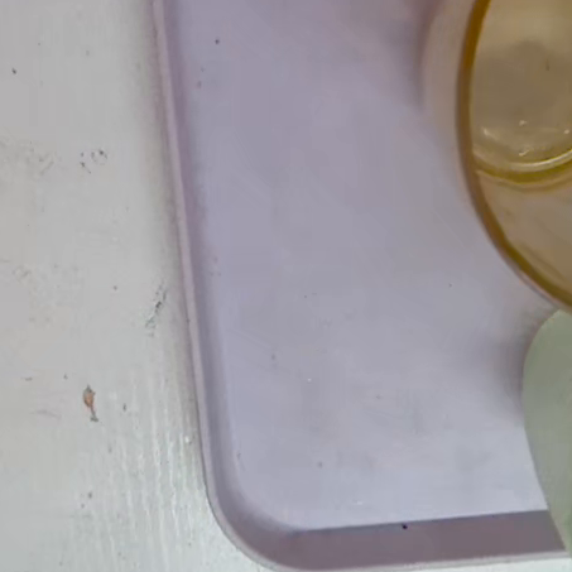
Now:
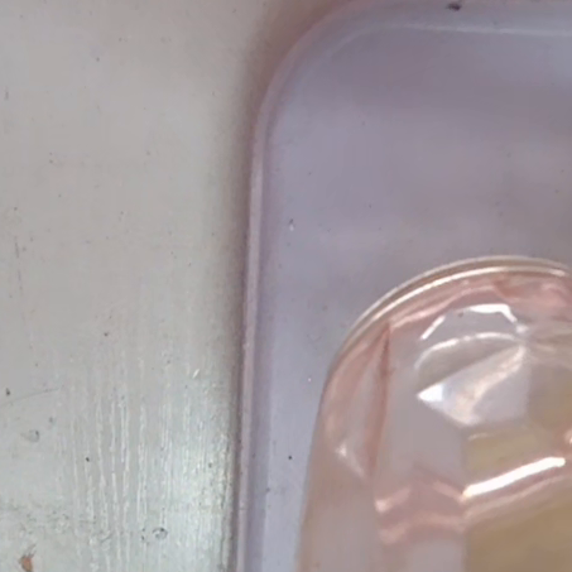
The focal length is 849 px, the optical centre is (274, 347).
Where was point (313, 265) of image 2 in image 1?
out of view
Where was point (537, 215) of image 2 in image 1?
out of view
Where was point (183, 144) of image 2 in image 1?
out of view
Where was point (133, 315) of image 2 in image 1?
out of view
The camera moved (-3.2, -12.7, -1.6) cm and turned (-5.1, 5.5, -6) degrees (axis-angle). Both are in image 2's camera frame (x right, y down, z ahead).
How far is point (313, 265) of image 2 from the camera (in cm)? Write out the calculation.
Same point in image 1: out of view, so can't triangulate
Depth ~ 21.4 cm
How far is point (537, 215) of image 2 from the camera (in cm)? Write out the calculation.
Same point in image 1: out of view, so can't triangulate
Depth ~ 21.4 cm
